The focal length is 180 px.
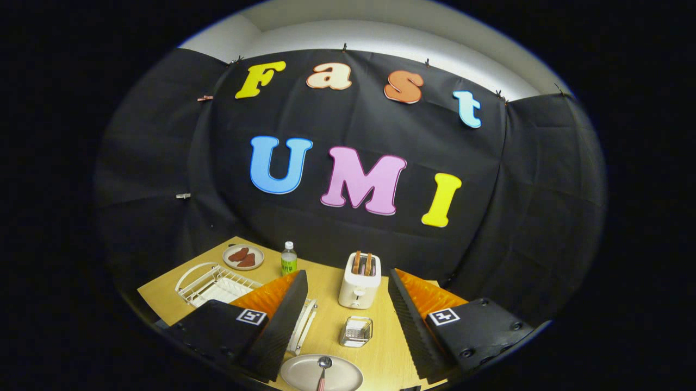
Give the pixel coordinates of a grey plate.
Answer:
[304, 374]

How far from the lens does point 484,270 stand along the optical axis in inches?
27.86

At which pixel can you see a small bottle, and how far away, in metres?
(289, 258), 0.556 metres

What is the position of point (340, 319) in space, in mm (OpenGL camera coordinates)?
(-40, -433, -458)

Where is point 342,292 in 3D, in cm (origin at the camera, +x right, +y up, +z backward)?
(-3.3, -33.7, -50.9)

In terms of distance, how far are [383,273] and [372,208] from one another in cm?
41.9

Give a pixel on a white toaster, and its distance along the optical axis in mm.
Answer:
(359, 282), 487 mm

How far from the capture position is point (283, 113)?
2.359 feet

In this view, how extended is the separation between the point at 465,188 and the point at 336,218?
679mm

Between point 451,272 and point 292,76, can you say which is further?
point 451,272

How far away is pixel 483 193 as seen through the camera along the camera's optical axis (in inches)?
31.23

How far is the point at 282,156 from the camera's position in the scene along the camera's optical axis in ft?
2.492

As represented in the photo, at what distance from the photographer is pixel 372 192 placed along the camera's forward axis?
79.5 centimetres

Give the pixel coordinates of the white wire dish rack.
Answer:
(209,285)

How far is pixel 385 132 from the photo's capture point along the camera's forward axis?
0.737 meters

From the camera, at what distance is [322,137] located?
74.5 cm

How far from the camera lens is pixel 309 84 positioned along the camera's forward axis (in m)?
0.685

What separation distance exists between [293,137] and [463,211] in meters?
0.948

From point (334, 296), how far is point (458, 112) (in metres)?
1.141

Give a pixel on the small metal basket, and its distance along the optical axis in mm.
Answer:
[356,331], 387 mm

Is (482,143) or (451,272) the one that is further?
(451,272)

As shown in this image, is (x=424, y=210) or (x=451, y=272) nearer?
(x=424, y=210)
